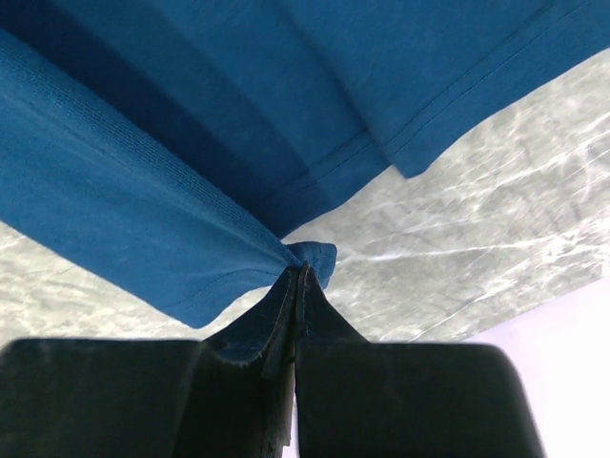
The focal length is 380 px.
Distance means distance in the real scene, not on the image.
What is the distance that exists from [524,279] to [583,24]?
0.182 metres

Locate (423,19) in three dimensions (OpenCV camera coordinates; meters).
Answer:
(0.038, -0.071, 0.127)

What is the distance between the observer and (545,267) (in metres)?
0.263

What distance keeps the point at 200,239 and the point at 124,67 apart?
0.070 metres

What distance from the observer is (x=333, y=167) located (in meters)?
0.165

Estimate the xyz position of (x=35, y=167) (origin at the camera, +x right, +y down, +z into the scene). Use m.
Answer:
(-0.100, -0.022, 0.134)

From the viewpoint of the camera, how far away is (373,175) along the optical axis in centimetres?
17.1

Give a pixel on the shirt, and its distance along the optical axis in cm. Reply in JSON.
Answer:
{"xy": [191, 124], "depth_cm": 13.8}

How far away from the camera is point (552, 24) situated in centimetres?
13.4

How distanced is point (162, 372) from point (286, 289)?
0.270 ft

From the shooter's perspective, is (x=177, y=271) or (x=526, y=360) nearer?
(x=177, y=271)

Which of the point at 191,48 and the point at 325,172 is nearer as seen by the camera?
the point at 191,48

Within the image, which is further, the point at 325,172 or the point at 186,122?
the point at 325,172

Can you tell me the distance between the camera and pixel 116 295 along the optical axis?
0.198 meters

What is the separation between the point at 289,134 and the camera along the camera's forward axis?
0.149 m

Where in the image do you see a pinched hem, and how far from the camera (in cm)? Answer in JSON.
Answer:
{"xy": [319, 260], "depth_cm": 17.6}

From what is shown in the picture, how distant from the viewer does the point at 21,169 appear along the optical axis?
134 millimetres

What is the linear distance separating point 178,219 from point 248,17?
0.258 ft

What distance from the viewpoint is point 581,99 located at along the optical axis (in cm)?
16.6
